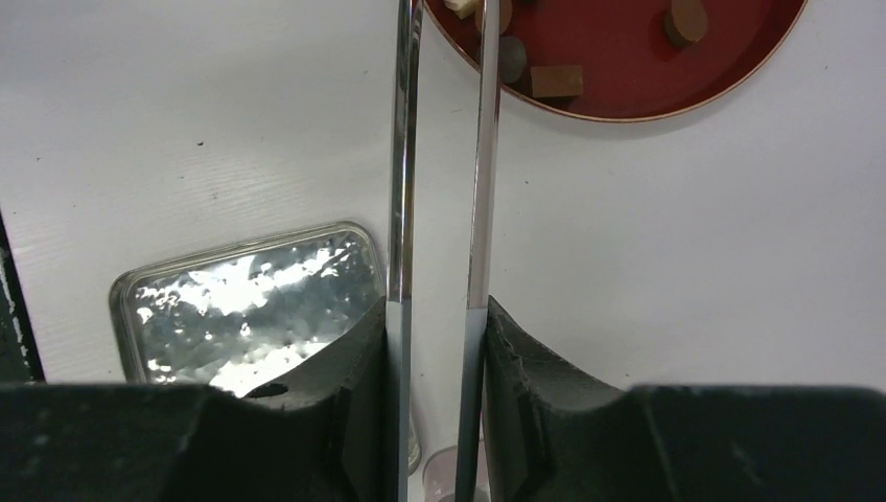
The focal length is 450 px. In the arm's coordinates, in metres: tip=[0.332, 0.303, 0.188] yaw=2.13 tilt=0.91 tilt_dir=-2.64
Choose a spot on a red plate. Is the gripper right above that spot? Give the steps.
Red plate: pixel (650, 81)
Spot straight below the gripper: (419, 281)
Error right in the image ≈ 0.168 m
Error up in the image ≈ 0.148 m
Image right, in the arm's axes = (cos(yaw), sin(yaw)) = (cos(2.13), sin(2.13)) = (-0.531, 0.848)
Image up, in the arm's axes = (-sin(yaw), cos(yaw)) = (-0.848, -0.531)
Move = error right * image right + error up * image up = 0.168 * (-0.531, 0.848) + 0.148 * (-0.848, -0.531) = (-0.215, 0.064) m
Goal = tip + move = (0.332, 0.303) + (-0.215, 0.064) = (0.117, 0.367) m
Distance to move = sqrt((-0.215)^2 + 0.064^2) = 0.224 m
Lined up (within 0.02 m)? 0.224 >= 0.02, so no
